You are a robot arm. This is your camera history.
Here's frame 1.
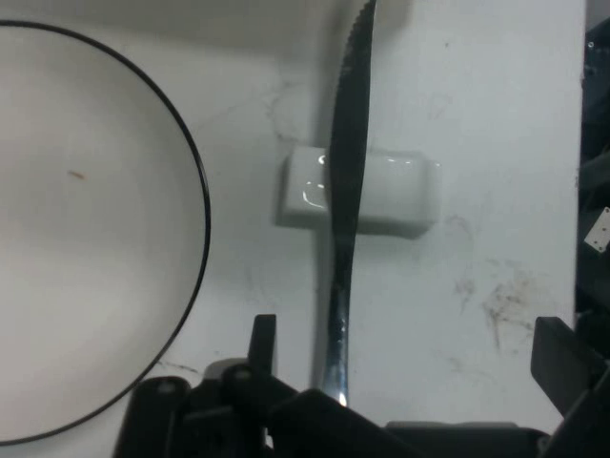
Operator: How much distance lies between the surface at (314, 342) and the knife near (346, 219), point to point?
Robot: It comes to 5.9 cm.
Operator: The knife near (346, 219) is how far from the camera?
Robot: It's 26.3 cm away.
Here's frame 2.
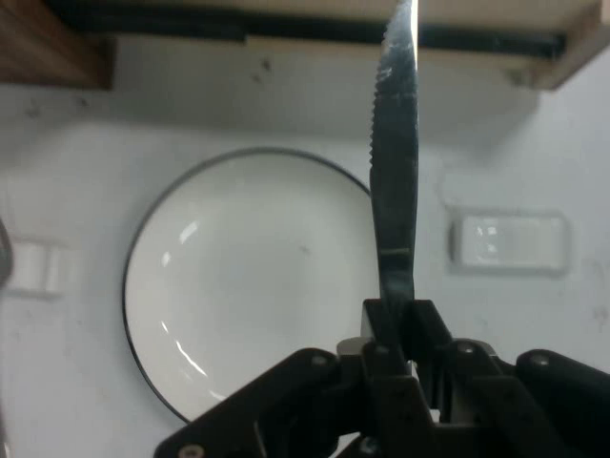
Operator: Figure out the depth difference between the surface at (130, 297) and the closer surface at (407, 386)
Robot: 25.3 cm more distance.
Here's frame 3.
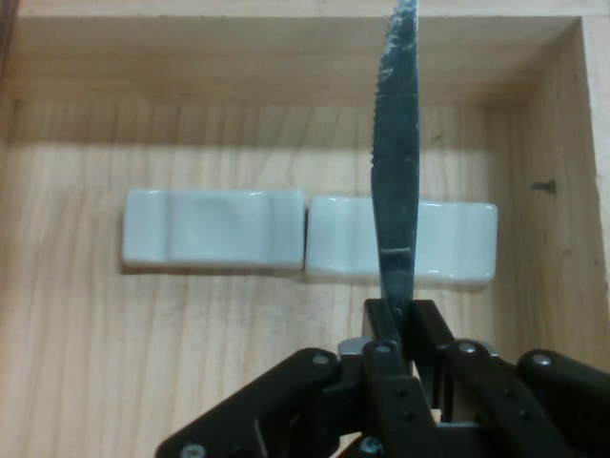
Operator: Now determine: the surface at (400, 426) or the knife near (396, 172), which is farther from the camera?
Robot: The knife near (396, 172) is farther.
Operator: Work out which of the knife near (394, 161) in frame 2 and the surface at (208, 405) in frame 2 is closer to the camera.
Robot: The knife near (394, 161) in frame 2.
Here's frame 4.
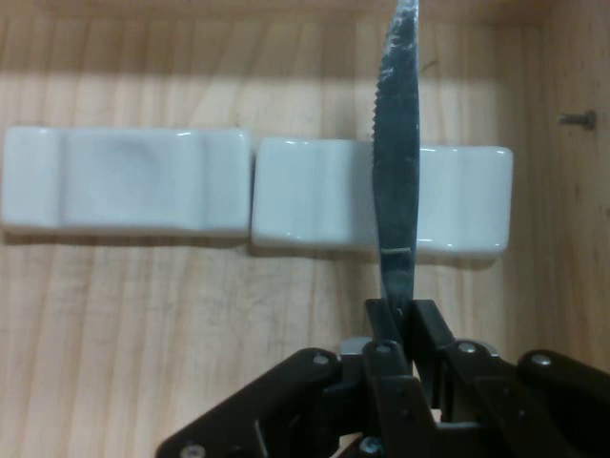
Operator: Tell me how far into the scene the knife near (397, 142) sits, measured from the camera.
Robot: Close to 17.6 cm.
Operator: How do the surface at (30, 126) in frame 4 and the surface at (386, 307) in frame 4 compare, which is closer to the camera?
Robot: Pretty sure it's the surface at (386, 307) in frame 4.
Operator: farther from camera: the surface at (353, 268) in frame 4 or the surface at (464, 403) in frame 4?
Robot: It's the surface at (353, 268) in frame 4.
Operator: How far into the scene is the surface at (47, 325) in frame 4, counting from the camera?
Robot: About 25.1 cm from the camera.
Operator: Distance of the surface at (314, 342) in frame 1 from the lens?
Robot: Its depth is about 26.7 cm.
